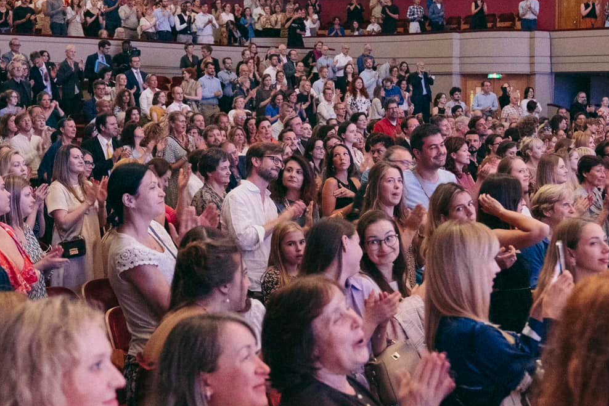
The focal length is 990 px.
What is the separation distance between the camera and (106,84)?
13.1 m

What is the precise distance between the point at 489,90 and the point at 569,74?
4.21 meters

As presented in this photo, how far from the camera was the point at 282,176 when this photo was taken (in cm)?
583

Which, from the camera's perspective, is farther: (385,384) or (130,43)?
(130,43)

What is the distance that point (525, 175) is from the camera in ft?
21.9

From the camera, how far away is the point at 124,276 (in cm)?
384

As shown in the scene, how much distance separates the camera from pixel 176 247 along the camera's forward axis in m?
4.55

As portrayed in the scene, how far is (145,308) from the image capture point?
3.82 meters

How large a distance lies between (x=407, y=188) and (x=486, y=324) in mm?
3219

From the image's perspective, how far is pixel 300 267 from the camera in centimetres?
369

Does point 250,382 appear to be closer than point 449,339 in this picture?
Yes

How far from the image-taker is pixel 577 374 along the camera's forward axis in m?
1.70

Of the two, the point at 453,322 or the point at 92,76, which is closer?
the point at 453,322

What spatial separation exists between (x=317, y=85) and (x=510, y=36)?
23.5ft

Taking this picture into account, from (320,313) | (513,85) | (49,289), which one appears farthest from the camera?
(513,85)

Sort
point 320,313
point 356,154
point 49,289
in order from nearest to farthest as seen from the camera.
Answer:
point 320,313 < point 49,289 < point 356,154

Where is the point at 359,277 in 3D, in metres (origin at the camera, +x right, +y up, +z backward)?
(0.22, -0.29, -3.90)

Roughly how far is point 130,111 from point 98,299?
635 centimetres

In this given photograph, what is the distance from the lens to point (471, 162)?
8.32m

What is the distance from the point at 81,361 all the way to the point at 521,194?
139 inches

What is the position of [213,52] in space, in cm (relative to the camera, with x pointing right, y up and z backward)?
(-170, 280, -1869)

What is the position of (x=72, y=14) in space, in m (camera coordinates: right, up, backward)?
(-4.04, 3.28, -17.35)

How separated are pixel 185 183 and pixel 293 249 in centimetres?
235
